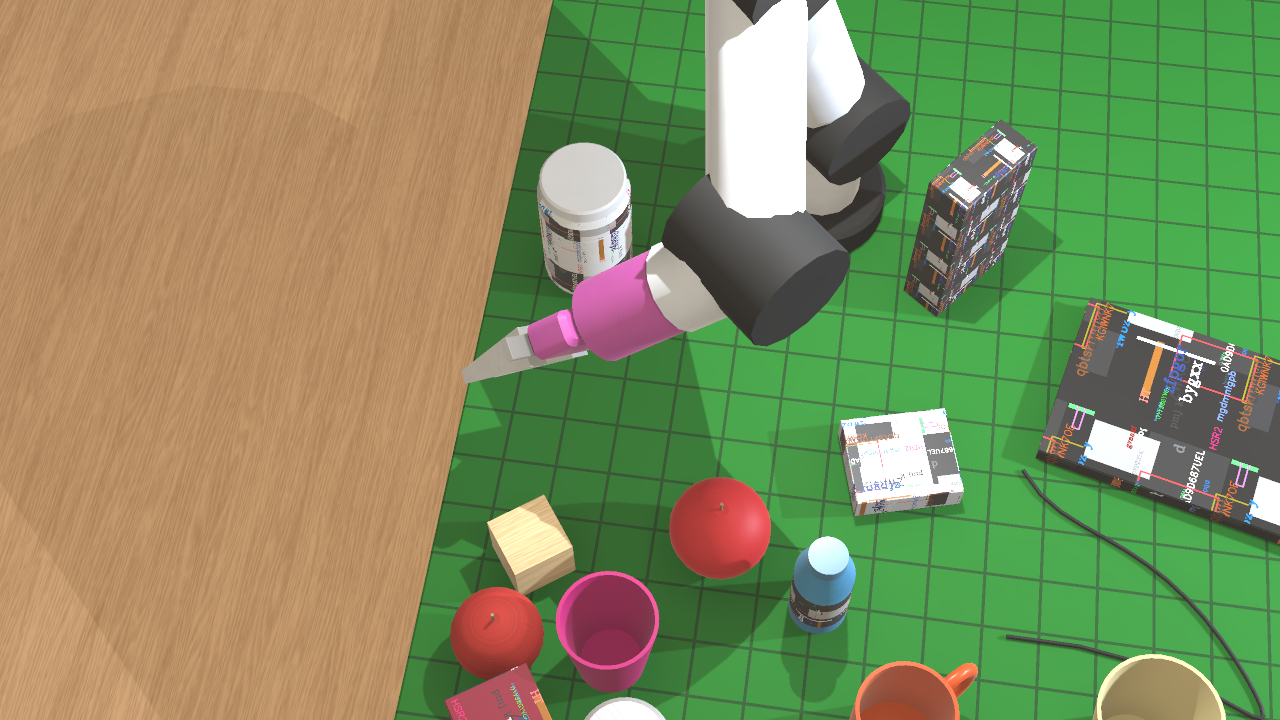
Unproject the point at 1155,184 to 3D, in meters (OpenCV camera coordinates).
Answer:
(0.461, -0.157, 1.533)

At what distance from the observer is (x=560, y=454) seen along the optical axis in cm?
141.5

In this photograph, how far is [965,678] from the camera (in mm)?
1241

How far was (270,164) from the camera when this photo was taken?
101.77 inches

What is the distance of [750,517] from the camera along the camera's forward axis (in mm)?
1312

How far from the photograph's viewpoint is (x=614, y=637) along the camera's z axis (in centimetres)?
133.5

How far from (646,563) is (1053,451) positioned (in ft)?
1.128

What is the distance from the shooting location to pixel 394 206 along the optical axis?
2.546 metres

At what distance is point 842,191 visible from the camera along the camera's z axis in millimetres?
1455

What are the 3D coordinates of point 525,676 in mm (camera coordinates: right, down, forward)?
(-83, 230, 1245)

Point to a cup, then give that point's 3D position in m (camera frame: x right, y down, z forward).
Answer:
(608, 628), at (-0.025, 0.210, 1.337)

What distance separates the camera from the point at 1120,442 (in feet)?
4.583

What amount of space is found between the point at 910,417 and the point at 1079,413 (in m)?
0.142

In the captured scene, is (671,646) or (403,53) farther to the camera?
(403,53)

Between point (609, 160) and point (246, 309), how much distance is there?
1204 millimetres

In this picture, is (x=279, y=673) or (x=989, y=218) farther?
(x=279, y=673)

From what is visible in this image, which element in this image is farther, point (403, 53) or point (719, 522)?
point (403, 53)

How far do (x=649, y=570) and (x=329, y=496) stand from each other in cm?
105.0
